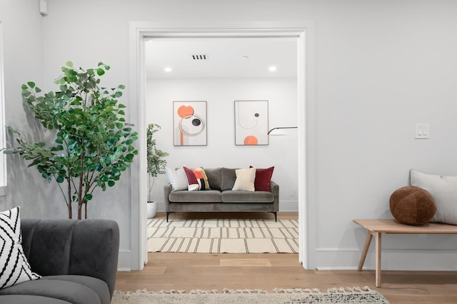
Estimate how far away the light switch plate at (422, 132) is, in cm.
278.7
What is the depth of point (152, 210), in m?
5.316
